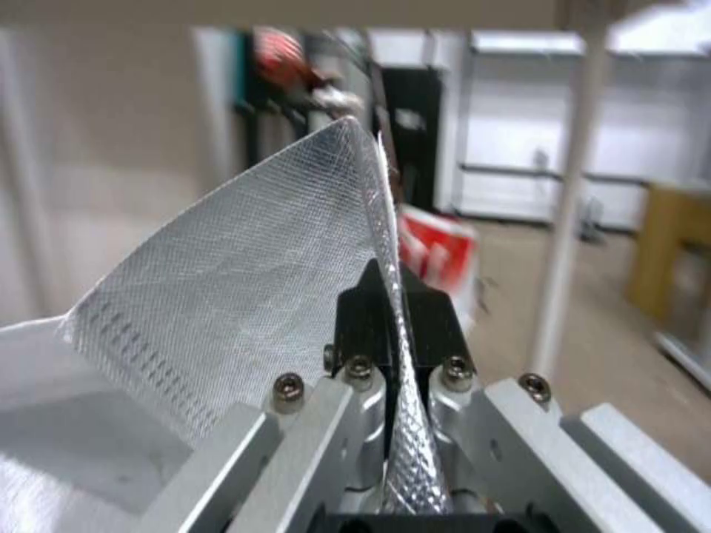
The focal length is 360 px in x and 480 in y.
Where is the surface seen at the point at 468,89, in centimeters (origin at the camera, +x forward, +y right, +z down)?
(266.5, 82.6, -101.3)

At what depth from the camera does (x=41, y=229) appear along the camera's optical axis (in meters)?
0.94

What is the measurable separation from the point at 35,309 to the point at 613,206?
3299 mm

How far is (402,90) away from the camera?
104.06 inches

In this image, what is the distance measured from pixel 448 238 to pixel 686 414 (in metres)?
0.75

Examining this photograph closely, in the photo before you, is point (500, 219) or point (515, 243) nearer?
point (515, 243)

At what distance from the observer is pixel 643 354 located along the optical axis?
4.150ft

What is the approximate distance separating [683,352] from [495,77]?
191.4 cm

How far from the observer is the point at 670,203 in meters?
1.45

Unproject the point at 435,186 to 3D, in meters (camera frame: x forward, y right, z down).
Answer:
(2.761, 0.596, -0.485)

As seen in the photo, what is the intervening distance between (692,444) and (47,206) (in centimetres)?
174.2

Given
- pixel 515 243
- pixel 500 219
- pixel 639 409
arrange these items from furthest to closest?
1. pixel 500 219
2. pixel 515 243
3. pixel 639 409

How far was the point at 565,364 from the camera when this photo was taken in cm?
118.2

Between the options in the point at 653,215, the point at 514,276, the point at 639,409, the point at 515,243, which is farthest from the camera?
the point at 515,243

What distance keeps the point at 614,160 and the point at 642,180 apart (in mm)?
207

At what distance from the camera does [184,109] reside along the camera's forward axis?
0.84 metres

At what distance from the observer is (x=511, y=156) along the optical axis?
274.1 cm

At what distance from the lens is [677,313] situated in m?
1.55

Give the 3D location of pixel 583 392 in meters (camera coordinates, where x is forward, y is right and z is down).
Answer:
(1.063, 0.671, 0.272)

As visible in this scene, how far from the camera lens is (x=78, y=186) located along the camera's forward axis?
0.93 metres

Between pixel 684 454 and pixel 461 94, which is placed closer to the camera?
pixel 684 454

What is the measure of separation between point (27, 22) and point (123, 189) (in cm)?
30.1

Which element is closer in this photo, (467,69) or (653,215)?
(653,215)
